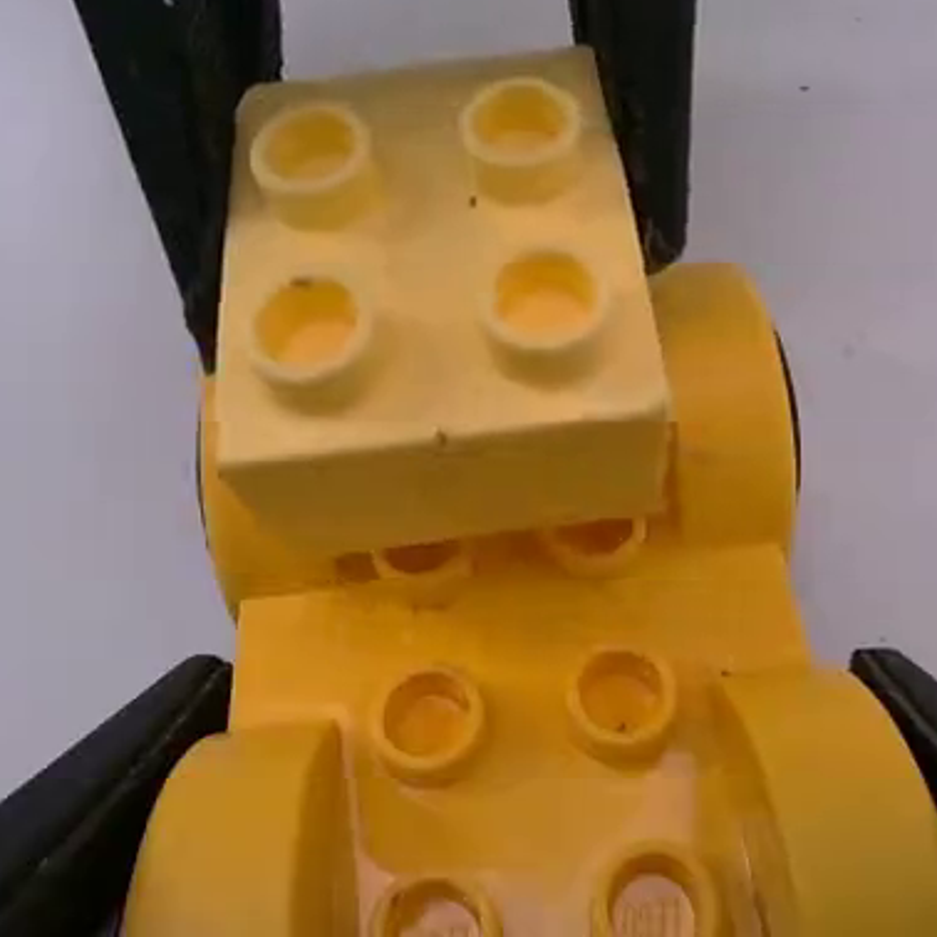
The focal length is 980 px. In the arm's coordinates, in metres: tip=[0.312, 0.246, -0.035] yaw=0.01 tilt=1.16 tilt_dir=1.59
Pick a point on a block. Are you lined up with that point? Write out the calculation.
Block: at (432, 278)
Spot straight below the gripper: (552, 709)
Gap right in the picture: about -0.009 m
Gap up in the picture: about 0.018 m
Picture right, in the arm's axes = (cos(yaw), sin(yaw)) = (cos(0.01), sin(0.01)) = (1.000, 0.010)
Picture up, in the arm's axes = (-sin(yaw), cos(yaw)) = (-0.010, 1.000)
Move = gap right * picture right + gap up * picture up = -0.009 * (1.000, 0.010) + 0.018 * (-0.010, 1.000) = (-0.009, 0.018) m
New position = tip + move = (0.312, 0.246) + (-0.009, 0.018) = (0.303, 0.264) m
Distance to move = sqrt((-0.009)^2 + 0.018^2) = 0.02012 m
Lined up (within 0.02 m)? 0.02012 >= 0.02, so no
